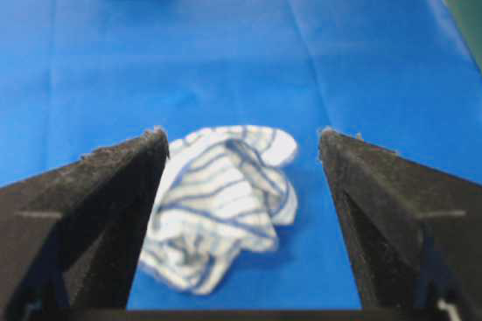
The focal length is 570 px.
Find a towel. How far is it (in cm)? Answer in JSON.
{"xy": [221, 199], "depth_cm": 44.8}
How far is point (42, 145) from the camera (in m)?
0.526
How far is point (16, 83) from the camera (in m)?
0.583
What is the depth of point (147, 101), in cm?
58.1
